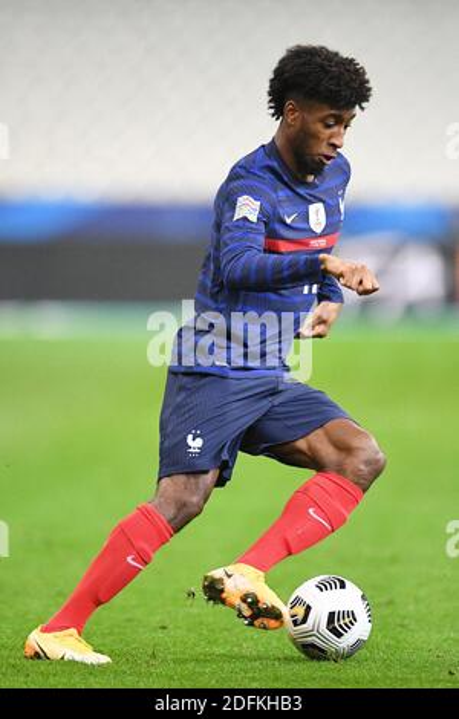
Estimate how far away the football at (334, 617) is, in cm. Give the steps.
Edge pixels: (329, 575), (329, 661)
Real size ≈ 30.7 cm
Size in pixels = 661 - 575 = 86 px
Focal length ≈ 2880 px
Distance = focal length · real size / size in pixels = 2880 · 30.7 / 86 = 1028.1 cm
